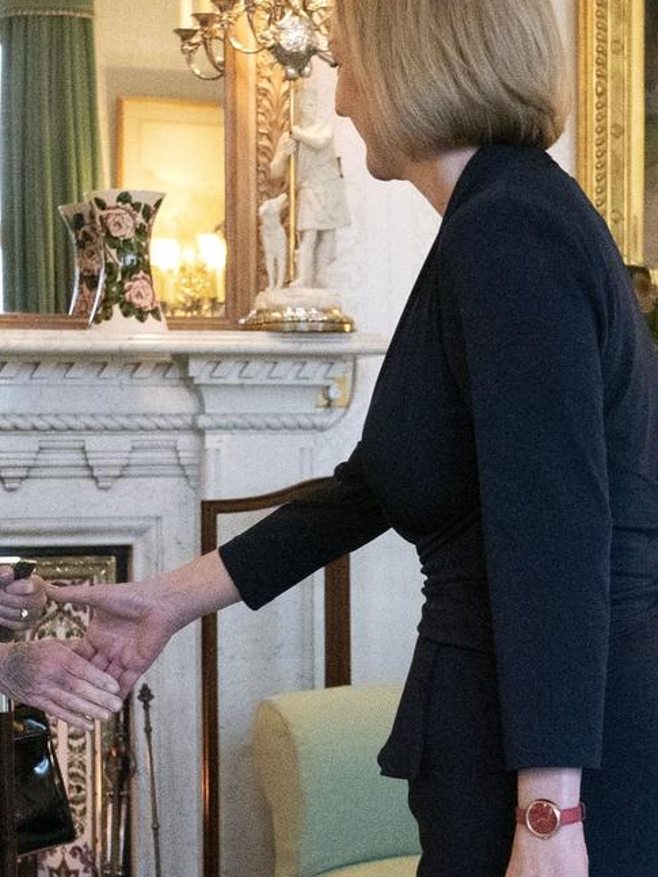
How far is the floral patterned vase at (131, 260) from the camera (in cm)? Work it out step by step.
Edge pixels: (127, 189), (129, 332)
True span ≈ 32.3 cm
Span in the image = √((129 − 127)² + (332 − 189)²) = 143 px
Focal length ≈ 1740 px
Depth = focal length × true span / span in the image = 1740 × 32.3 / 143 = 393.0 cm
